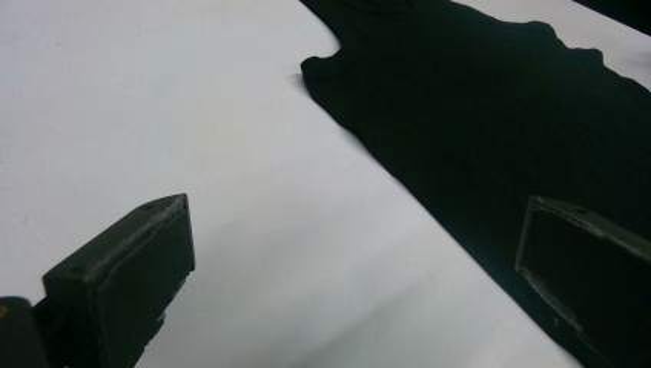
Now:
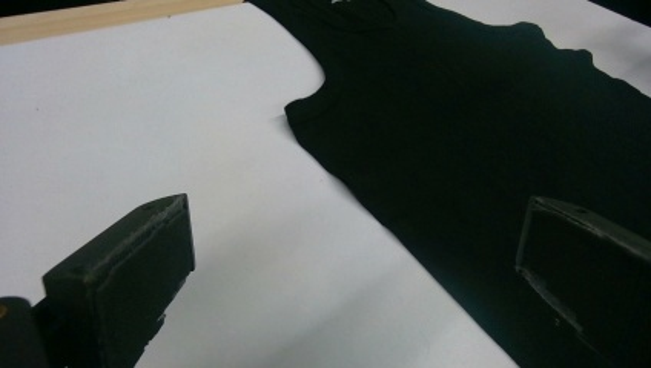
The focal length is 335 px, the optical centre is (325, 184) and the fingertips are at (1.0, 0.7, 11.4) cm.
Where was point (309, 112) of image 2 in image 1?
[324, 72]
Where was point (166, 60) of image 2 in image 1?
[187, 17]
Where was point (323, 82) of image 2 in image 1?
[338, 49]
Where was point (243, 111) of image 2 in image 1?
[259, 66]
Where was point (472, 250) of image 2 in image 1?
[482, 206]
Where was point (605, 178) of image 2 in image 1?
[614, 158]
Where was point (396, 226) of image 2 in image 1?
[406, 176]
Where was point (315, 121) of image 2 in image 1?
[329, 81]
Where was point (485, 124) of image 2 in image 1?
[497, 100]
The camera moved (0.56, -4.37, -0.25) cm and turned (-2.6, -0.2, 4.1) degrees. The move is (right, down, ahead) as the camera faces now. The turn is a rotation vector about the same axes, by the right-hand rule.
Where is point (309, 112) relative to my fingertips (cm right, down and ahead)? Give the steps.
Same point in image 1: (324, 72)
Lens distortion: small
With the camera's turn undone = (324, 72) rotated by (2.6, 0.2, -4.1) degrees = (316, 55)
Disparity in y = 55 - 112 = -57 px
Pixels from centre = 55 - 184 = -129 px
Depth = (focal length * move down - pixels from centre * move ahead) / disparity = (335 * (-4.37) - (-129) * (-0.25)) / (-57) = (-1463.95 - 32.25) / (-57) = -1496.2 / (-57) = 26.2 cm
Right of the camera = (x - centre x) * depth / focal length = (309 - 325) * 26.2 / 335 = -1.3 cm
Down from the camera = (y - centre y) * depth / focal length = (112 - 184) * 26.2 / 335 = -5.6 cm
From the fingertips = (right, down, depth) - fingertips = (-1.3, -5.6, 26.2) - (1.0, 0.7, 11.4) = (-2.3, -6.3, 14.8) cm
Is that point where the fingertips would close? no
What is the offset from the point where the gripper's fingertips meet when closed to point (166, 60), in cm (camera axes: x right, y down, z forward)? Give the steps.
Same point in image 1: (187, 17)
Lens distortion: small
With the camera's turn undone = (187, 17) rotated by (2.6, 0.2, -4.1) degrees = (173, 8)
Disparity in y = 8 - 60 = -52 px
Pixels from centre = 8 - 184 = -176 px
Depth = (focal length * move down - pixels from centre * move ahead) / disparity = (335 * (-4.37) - (-176) * (-0.25)) / (-52) = (-1463.95 - 44) / (-52) = -1507.95 / (-52) = 29.0 cm
Right of the camera ~ -13.9 cm
Down from the camera ~ -10.9 cm
From the fingertips = (right, down, depth) - fingertips = (-13.9, -10.9, 29.0) - (1.0, 0.7, 11.4) = (-14.9, -11.6, 17.6) cm
Is that point where the fingertips would close? no
